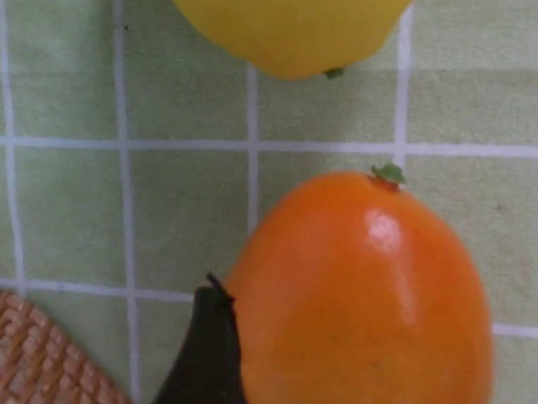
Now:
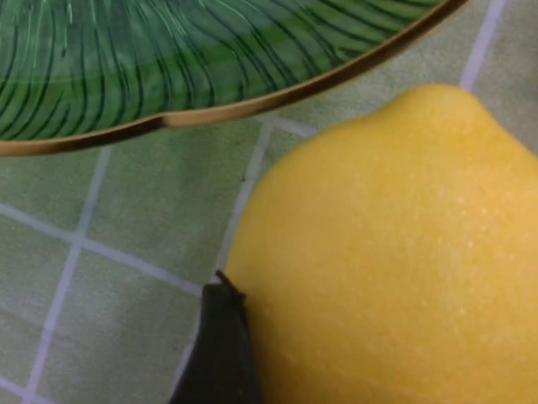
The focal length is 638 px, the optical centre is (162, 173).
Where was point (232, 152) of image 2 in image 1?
out of view
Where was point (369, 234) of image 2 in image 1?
out of view
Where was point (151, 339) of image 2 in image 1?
[86, 38]
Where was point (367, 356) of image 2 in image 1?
out of view
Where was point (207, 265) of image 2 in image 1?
out of view
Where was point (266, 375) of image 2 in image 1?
on the gripper
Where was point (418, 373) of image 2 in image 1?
out of view
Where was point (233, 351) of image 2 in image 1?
on the gripper
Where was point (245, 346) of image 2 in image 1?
on the gripper
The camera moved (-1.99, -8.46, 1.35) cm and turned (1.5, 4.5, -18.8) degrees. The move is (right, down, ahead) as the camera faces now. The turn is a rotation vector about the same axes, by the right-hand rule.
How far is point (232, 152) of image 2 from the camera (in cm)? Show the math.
In image 1: out of view, so can't triangulate
Depth ~ 16.1 cm
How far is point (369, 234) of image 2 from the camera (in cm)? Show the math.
In image 1: out of view, so can't triangulate
Depth ~ 9.1 cm
